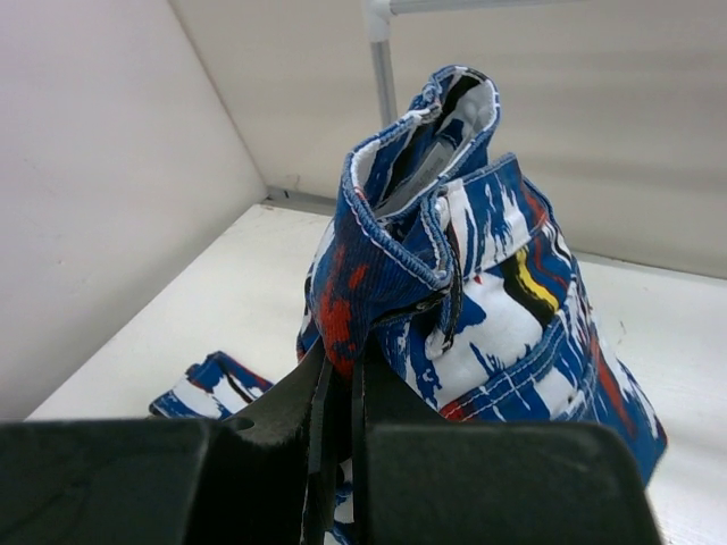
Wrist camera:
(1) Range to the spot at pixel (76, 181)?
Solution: 78.8 centimetres
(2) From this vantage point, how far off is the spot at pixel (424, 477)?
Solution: 3.1 centimetres
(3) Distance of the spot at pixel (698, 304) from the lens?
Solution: 63.5 centimetres
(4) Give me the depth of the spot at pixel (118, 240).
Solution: 88.1 centimetres
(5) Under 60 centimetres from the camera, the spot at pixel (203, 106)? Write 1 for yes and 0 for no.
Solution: 0
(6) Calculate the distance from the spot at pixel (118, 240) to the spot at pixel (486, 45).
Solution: 75.0 centimetres
